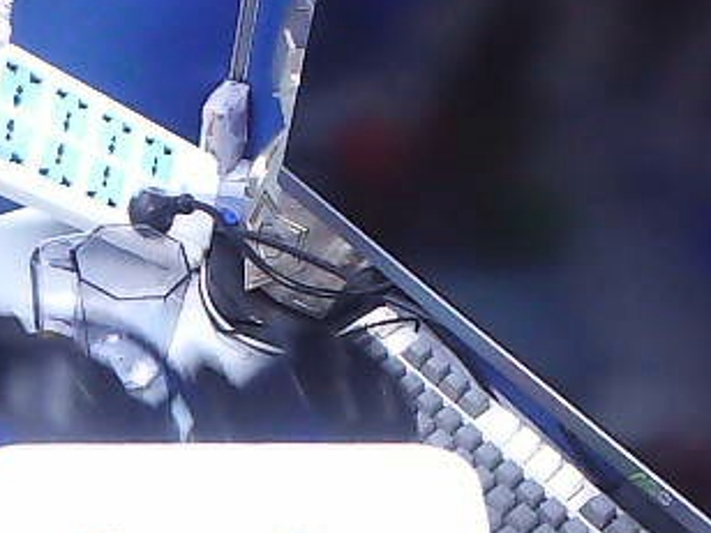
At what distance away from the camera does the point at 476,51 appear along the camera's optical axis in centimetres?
53.7

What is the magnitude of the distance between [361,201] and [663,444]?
228mm

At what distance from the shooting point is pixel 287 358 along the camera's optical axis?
33.8 centimetres

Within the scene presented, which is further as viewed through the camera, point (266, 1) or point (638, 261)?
point (266, 1)

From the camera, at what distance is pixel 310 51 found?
631 mm

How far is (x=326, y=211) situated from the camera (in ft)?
2.225

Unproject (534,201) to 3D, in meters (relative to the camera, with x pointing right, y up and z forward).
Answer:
(0.092, 0.033, 0.546)

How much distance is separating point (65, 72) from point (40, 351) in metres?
0.540

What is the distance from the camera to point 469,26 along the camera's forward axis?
53.4 cm

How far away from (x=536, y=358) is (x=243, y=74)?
0.488 meters

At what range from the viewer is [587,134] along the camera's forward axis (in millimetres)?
506

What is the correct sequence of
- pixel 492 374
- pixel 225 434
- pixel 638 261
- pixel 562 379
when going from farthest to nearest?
pixel 492 374 → pixel 562 379 → pixel 638 261 → pixel 225 434

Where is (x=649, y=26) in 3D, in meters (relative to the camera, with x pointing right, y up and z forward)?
(0.127, 0.103, 0.461)

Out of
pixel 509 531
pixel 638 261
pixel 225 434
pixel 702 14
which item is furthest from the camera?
pixel 509 531

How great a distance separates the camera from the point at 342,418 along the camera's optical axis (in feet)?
1.092

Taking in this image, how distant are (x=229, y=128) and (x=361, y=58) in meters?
0.378

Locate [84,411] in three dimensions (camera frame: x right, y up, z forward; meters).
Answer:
(-0.090, -0.048, 0.343)

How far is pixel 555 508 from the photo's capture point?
0.704 m

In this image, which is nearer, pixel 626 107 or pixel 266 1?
pixel 626 107

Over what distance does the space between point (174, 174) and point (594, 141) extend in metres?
0.426

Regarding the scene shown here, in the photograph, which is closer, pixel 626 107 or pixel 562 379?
pixel 626 107

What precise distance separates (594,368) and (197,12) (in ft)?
1.649

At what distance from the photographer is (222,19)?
3.013ft
